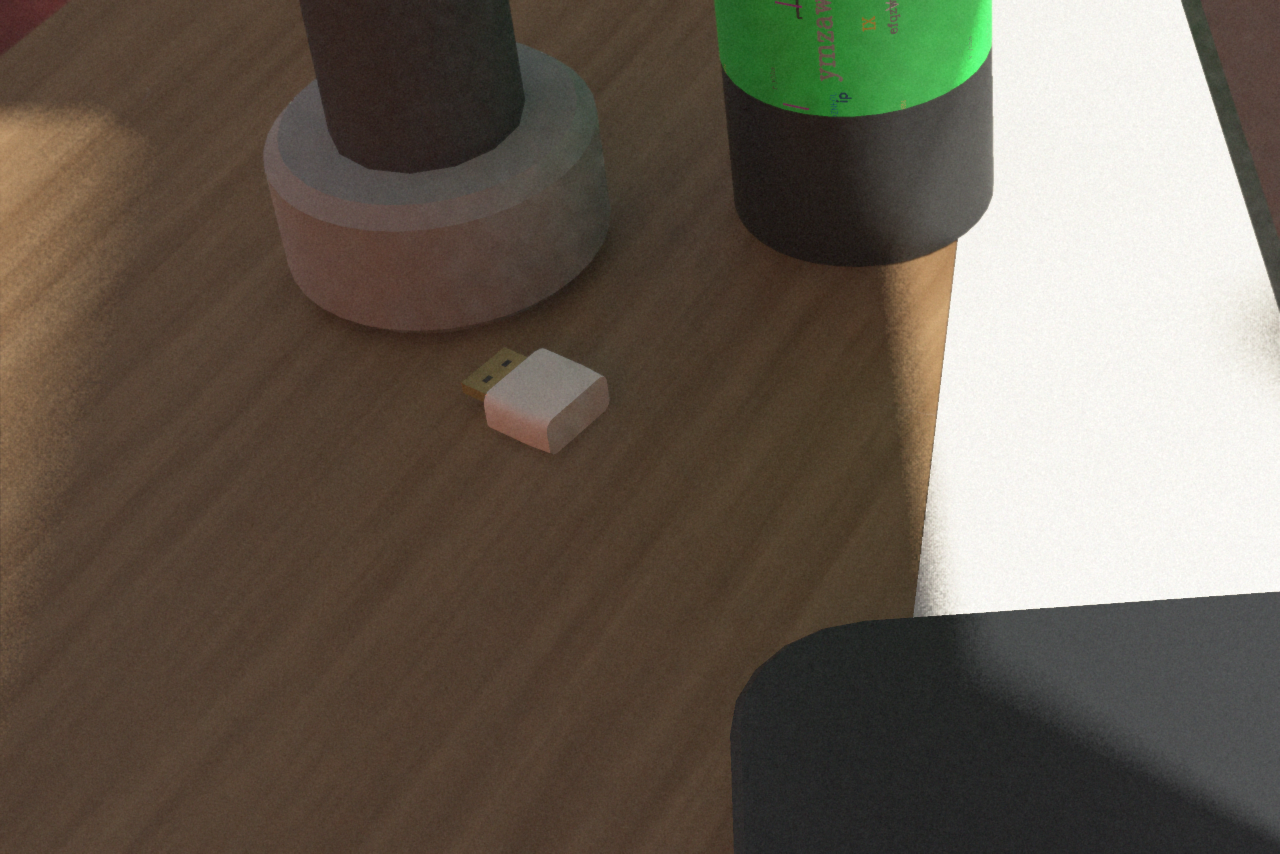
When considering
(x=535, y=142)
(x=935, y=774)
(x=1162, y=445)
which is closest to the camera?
(x=935, y=774)

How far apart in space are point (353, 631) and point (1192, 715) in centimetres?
16.0

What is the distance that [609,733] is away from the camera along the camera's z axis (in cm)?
44.3

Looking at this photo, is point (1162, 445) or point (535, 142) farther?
point (535, 142)

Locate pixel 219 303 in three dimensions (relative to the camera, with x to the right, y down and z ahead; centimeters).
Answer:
(-9.6, -2.8, 55.5)

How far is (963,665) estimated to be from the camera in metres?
0.43

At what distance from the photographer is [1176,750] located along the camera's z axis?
0.41 m

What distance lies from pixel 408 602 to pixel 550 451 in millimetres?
48

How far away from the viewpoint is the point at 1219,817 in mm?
400

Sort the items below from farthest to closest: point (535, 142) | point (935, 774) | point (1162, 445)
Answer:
point (535, 142) → point (1162, 445) → point (935, 774)

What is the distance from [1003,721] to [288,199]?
0.20 meters

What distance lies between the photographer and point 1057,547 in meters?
0.47

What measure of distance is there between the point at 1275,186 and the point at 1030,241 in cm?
22.7

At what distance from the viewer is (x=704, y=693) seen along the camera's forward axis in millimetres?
448

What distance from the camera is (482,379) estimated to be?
0.51m

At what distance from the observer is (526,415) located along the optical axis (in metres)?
0.50

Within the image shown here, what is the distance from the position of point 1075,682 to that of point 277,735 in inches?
5.77

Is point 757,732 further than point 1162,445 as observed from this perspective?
No

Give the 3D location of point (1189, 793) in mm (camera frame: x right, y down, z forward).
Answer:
(92, 61, 405)

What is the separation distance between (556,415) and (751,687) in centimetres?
8.9

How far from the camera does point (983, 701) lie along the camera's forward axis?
42.5 centimetres

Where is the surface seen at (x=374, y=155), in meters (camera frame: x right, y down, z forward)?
(-0.057, -0.059, 0.524)

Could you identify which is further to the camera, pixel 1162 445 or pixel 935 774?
pixel 1162 445
